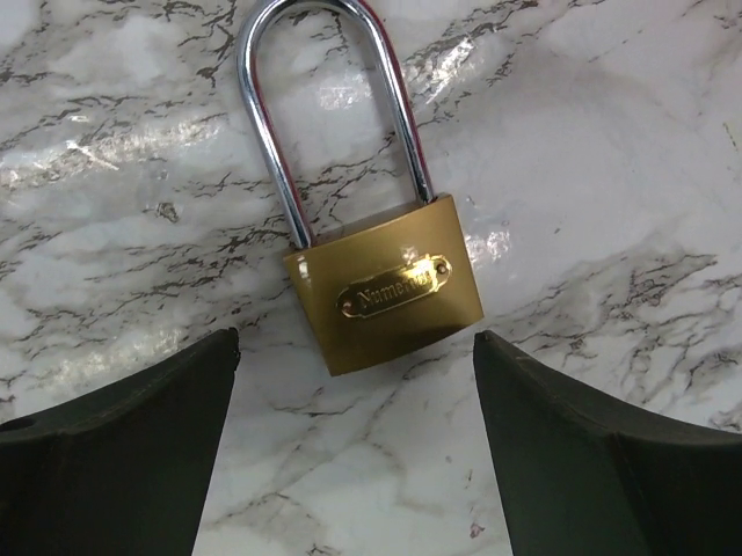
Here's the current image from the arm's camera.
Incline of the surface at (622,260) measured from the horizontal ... 0 deg
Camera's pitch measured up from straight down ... 19 deg
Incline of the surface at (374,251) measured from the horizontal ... 2 deg
